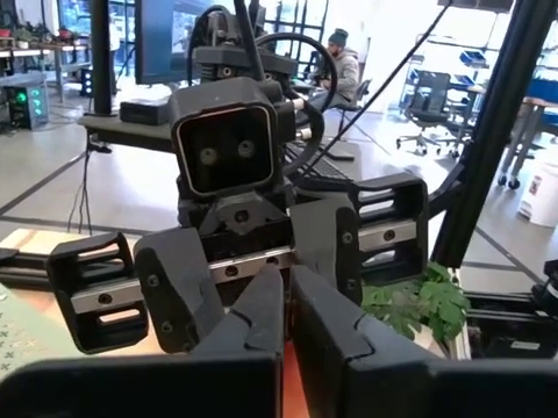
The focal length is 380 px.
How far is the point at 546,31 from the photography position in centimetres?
45.7

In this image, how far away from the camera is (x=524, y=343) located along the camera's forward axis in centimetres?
64.6

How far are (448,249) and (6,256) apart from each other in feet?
2.273

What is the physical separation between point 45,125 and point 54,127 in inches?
4.25

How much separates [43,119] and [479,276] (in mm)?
4752

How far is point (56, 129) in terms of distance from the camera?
426.3 cm

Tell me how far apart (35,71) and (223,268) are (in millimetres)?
5604

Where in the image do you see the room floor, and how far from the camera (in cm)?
(500, 217), 351.7 cm

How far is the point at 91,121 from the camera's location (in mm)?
999

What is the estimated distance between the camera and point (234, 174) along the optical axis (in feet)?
0.614

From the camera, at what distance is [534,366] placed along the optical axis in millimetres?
37

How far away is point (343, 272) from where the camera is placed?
17.6 centimetres

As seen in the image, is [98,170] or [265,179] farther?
[98,170]

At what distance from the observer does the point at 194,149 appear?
17.4 cm

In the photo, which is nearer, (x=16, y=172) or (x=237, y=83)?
(x=237, y=83)

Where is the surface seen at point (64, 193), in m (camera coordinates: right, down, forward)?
(-1.663, -0.122, 2.782)

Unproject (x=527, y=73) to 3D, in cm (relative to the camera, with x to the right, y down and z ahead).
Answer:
(29.7, -16.3, 47.4)

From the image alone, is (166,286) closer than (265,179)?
Yes
